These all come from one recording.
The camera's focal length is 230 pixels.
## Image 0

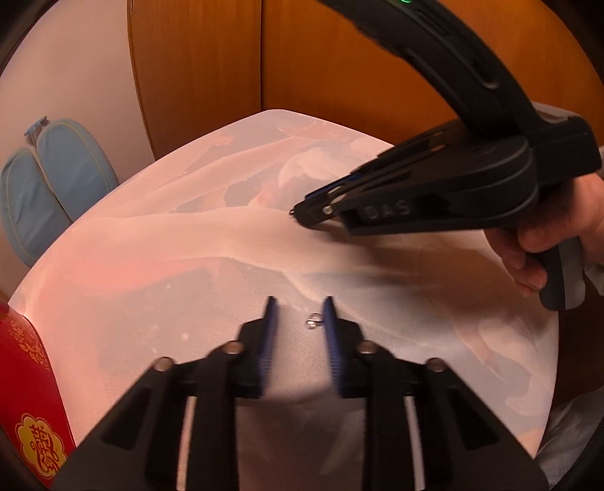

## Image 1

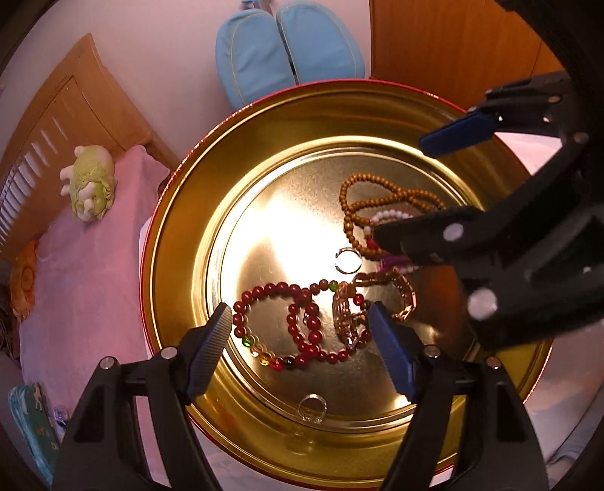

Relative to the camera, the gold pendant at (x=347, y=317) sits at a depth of sixteen centimetres.
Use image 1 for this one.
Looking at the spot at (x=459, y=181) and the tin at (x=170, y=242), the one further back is the spot at (x=459, y=181).
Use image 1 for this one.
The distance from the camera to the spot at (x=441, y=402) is five centimetres.
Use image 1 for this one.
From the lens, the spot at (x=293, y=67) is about fifty-five centimetres away.
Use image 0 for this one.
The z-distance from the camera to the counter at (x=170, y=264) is fourteen centimetres.
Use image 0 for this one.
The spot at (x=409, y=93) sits twenty-six centimetres from the camera.
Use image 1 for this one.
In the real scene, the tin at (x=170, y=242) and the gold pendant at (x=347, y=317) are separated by fourteen centimetres, point to point.
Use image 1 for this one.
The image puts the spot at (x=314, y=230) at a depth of nineteen centimetres.
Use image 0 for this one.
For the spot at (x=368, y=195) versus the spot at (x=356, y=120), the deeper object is the spot at (x=356, y=120).
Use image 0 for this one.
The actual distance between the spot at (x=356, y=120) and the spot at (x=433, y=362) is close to thirty-eight centimetres.
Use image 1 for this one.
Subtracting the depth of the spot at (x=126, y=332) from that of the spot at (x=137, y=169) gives twenty centimetres.
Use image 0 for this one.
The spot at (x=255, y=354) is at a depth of eight centimetres.
